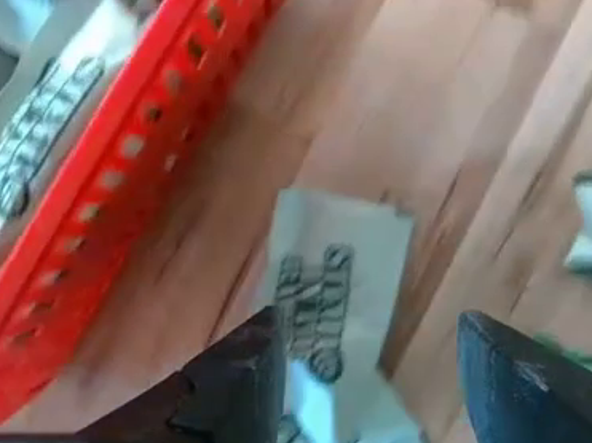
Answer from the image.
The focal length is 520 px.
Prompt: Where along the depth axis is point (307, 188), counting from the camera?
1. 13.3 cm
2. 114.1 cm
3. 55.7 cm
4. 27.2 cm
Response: 1

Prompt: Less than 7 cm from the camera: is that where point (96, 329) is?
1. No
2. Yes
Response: 1

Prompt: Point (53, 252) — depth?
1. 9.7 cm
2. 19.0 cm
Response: 1

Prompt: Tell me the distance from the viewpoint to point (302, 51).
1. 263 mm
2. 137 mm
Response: 2

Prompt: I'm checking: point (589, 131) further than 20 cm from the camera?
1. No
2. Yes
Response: 1

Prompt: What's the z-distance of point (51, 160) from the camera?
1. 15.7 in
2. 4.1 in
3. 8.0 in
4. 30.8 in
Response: 2

